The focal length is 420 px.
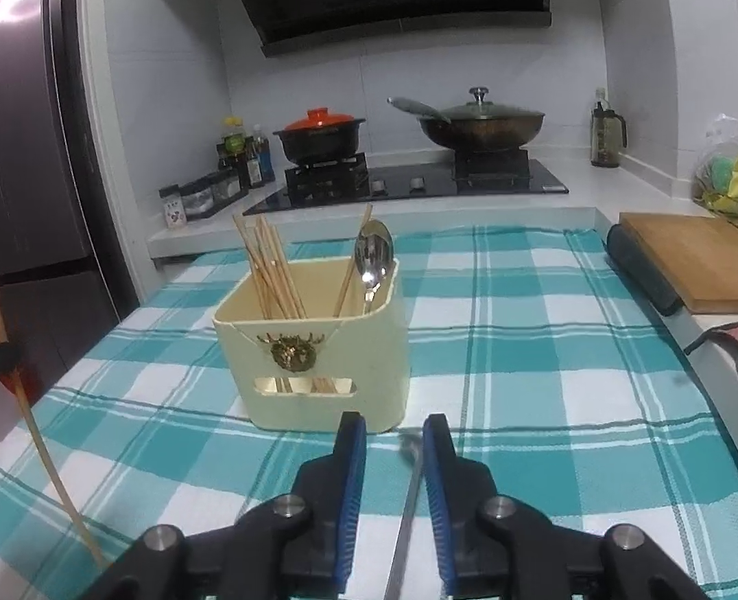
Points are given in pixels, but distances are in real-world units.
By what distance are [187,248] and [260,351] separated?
70.6cm

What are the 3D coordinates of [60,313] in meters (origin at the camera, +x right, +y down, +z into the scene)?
(-1.008, 0.035, 1.103)

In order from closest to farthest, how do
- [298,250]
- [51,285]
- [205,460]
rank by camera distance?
[205,460]
[298,250]
[51,285]

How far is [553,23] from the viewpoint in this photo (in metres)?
0.998

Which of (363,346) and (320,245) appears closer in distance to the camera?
(363,346)

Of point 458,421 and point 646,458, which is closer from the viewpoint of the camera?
point 646,458

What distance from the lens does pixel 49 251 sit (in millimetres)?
995

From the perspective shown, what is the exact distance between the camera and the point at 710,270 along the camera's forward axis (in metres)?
0.383

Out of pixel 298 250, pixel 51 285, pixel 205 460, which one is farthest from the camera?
pixel 51 285

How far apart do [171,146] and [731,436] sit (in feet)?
4.241

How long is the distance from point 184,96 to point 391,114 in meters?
0.650

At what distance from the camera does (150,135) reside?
3.114 feet

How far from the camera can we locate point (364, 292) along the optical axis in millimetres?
428

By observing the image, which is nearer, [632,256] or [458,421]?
[458,421]

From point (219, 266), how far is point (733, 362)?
87.4 centimetres

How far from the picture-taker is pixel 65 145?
81.6cm

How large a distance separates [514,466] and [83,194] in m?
1.062

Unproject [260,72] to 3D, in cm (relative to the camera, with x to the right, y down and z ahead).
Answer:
(-37.8, -77.5, 125.9)

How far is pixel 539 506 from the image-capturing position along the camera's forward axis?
0.271 m

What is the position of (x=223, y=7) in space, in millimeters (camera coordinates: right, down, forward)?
(-523, -1025, 1159)

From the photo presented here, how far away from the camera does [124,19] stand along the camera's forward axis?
76.7cm

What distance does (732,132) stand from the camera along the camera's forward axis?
1.868 feet

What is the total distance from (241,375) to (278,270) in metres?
0.126
